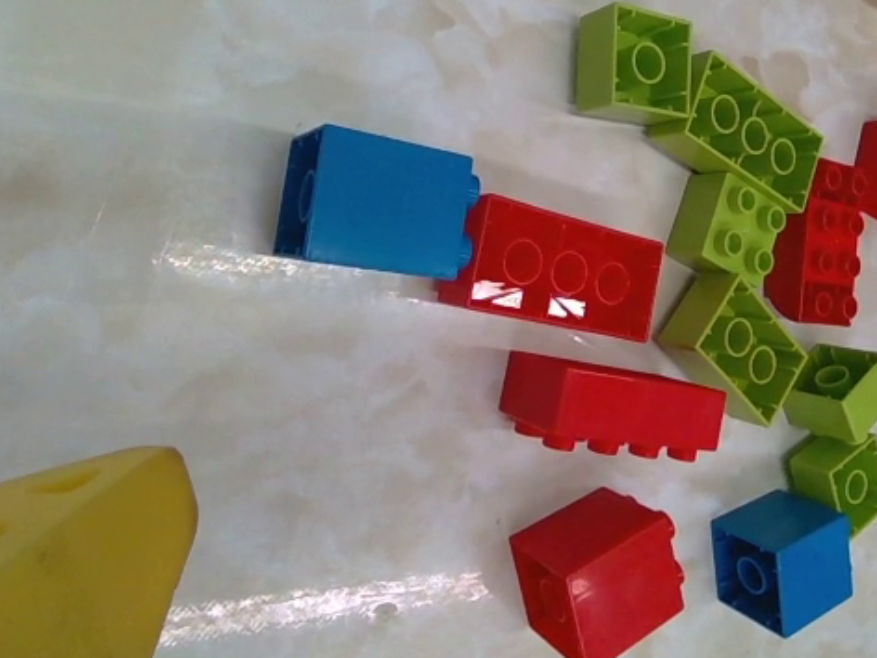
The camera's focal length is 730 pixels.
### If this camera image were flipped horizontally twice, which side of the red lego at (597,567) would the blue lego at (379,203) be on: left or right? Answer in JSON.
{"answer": "left"}

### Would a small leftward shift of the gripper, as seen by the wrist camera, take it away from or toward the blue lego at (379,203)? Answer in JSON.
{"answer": "toward"}

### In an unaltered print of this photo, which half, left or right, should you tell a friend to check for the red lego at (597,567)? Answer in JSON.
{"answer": "right"}

